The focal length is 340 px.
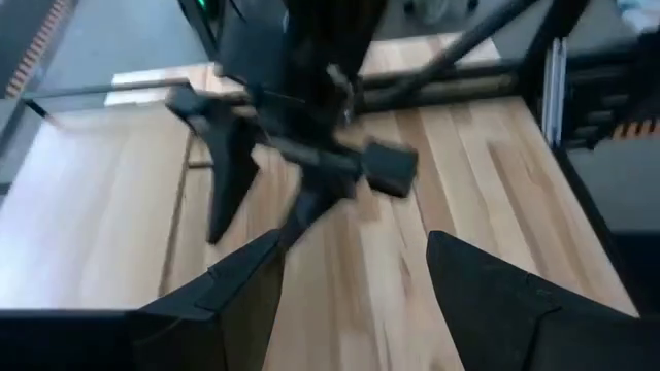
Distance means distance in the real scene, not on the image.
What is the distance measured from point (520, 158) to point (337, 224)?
0.310 meters

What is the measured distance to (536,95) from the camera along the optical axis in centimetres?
55.3

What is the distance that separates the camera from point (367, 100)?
59.7 cm

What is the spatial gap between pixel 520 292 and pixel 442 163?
49.1cm

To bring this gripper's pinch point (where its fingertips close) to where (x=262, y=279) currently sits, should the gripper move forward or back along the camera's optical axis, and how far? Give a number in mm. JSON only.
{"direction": "back", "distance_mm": 31}

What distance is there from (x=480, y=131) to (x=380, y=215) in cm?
23.4

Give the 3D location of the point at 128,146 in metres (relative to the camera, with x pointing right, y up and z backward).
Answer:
(-0.319, 0.064, -0.518)

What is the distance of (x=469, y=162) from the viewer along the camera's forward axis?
530 mm

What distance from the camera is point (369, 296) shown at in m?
0.436

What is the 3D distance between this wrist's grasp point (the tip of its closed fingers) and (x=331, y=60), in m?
0.155

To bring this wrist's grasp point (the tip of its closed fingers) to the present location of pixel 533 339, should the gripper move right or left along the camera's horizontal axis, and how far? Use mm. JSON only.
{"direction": "right", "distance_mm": 27}

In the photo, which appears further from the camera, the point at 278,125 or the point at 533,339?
the point at 278,125

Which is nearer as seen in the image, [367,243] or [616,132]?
[367,243]

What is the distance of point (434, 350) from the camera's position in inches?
15.64

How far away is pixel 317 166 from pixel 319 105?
0.141 feet

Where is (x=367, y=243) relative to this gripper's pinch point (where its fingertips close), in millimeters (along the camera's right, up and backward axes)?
(40, -60, -364)

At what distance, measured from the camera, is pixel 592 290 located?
0.418 meters

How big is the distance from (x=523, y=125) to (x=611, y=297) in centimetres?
28.5

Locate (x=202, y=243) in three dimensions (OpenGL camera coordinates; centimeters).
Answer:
(-19.1, -8.2, -49.2)

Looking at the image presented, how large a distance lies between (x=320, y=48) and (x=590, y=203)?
47.4 cm

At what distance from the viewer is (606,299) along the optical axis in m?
0.411

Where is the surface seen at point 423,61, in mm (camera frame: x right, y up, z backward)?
(176, 245, -644)

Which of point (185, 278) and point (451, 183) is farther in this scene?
point (451, 183)

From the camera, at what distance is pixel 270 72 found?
21.8 centimetres

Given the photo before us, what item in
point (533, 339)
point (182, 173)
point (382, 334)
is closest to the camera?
point (533, 339)

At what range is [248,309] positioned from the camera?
70mm

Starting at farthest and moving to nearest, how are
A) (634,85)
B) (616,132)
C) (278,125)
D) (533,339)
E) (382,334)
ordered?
(616,132) → (634,85) → (382,334) → (278,125) → (533,339)
